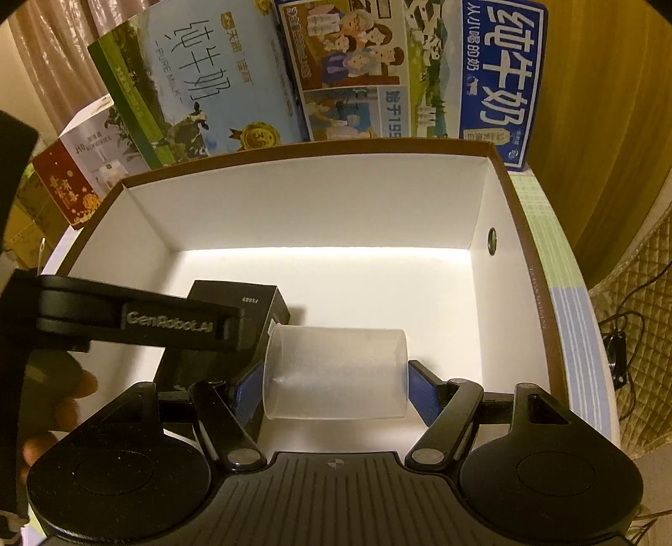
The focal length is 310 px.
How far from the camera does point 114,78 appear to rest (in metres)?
0.227

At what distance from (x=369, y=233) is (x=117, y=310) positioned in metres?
0.230

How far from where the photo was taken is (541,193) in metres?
0.313

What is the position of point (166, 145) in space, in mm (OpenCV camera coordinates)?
(-210, -181, 321)

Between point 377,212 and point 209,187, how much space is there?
0.488 feet

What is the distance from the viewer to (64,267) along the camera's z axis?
0.645ft

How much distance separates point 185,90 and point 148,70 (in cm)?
5.4

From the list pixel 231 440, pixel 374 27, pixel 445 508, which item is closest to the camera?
pixel 445 508

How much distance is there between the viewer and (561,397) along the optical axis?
0.318 feet

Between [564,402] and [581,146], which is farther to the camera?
[581,146]

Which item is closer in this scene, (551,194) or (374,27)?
(374,27)

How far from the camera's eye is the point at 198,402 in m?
0.080

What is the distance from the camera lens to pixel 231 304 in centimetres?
23.0

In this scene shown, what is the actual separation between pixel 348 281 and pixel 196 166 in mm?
169

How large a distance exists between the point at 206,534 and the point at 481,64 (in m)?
0.384

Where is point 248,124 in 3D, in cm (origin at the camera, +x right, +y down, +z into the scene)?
(-9.7, -18.6, 30.7)

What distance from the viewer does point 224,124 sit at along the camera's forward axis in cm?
30.4

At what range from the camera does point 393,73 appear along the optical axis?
274 mm

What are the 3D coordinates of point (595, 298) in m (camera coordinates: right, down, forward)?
(0.618, 0.019, 0.557)

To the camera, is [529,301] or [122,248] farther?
[122,248]

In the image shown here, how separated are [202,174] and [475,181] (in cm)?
22.2

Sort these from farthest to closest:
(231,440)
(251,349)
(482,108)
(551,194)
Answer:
(551,194), (482,108), (251,349), (231,440)

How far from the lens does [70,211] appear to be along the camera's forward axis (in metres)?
0.398
